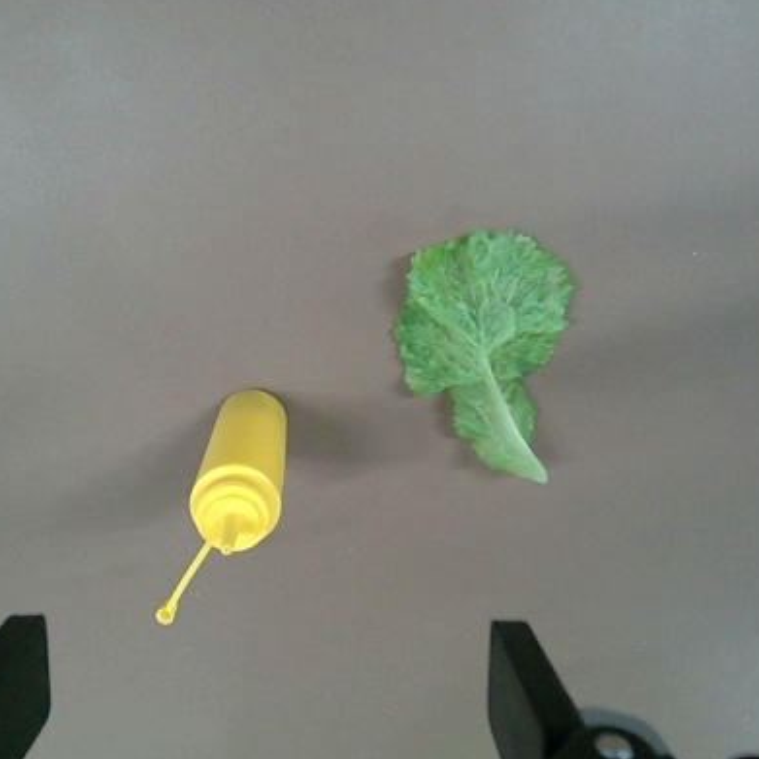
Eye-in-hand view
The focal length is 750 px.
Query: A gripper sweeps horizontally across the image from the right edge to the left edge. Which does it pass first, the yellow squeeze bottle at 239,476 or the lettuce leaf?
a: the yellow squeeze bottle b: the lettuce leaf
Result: b
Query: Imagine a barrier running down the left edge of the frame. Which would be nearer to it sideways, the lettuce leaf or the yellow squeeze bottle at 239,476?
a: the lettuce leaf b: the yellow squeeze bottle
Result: b
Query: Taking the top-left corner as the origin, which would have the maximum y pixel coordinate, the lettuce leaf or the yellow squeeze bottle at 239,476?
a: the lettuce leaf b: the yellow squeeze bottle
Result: b
